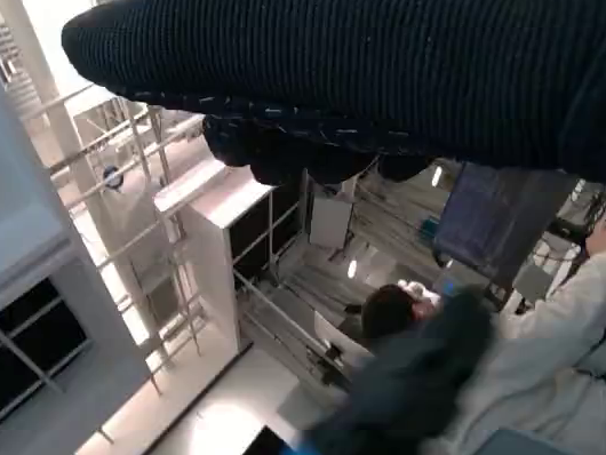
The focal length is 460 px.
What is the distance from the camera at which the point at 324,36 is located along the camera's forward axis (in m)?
0.07

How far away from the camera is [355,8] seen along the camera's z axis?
63 mm

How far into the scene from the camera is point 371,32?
2.44 inches

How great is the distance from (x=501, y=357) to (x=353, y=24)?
1047 millimetres

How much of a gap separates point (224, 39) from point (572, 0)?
4.6cm

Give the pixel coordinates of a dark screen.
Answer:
[491,222]

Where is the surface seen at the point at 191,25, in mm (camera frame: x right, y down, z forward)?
(-18, -32, 73)

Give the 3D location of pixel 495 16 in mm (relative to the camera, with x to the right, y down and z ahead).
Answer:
(23, -25, 56)

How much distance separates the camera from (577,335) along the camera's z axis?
938 millimetres

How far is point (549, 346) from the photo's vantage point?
3.127 feet

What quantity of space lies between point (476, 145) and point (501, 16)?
1.6cm

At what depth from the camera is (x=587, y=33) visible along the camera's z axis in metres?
0.05

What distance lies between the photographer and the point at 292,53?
6.7 cm

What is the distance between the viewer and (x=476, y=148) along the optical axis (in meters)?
0.06
